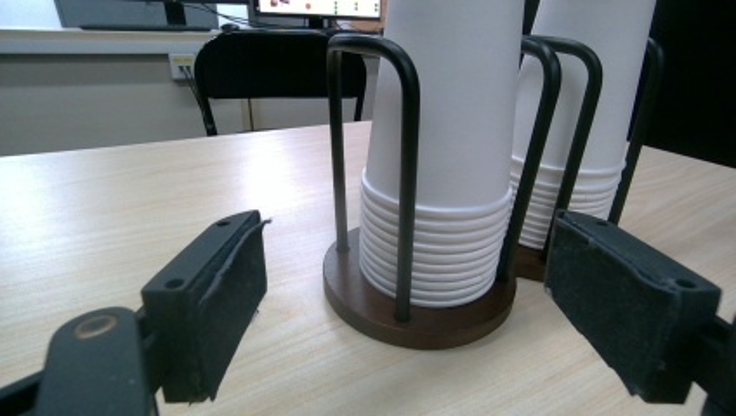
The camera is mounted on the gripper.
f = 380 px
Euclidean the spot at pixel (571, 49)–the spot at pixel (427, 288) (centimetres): 13.3
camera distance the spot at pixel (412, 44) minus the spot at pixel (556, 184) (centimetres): -7.0
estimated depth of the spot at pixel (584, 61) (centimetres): 17.7
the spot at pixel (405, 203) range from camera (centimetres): 14.9
